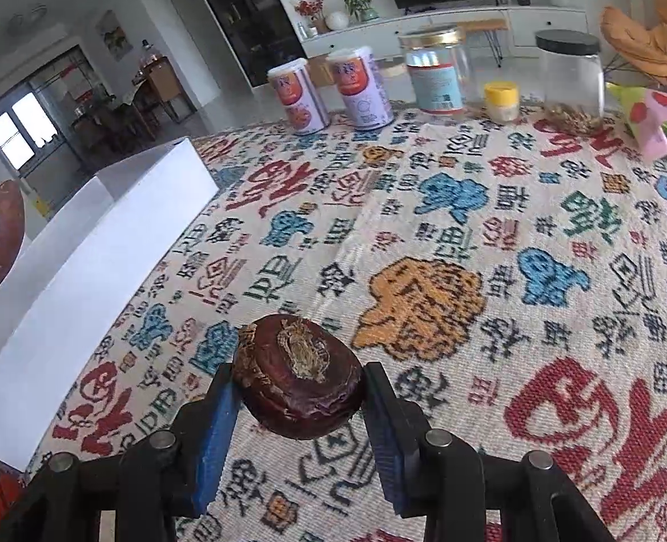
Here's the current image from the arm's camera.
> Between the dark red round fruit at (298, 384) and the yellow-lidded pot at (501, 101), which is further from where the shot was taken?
the yellow-lidded pot
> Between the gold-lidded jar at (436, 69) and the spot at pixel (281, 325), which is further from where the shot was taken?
the gold-lidded jar at (436, 69)
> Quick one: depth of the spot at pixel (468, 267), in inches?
approximately 10.1 inches
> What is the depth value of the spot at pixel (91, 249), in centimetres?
approximately 33.2 centimetres
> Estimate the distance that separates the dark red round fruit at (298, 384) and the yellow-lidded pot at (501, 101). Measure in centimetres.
approximately 42.7 centimetres
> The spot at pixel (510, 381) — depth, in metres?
approximately 0.186 metres
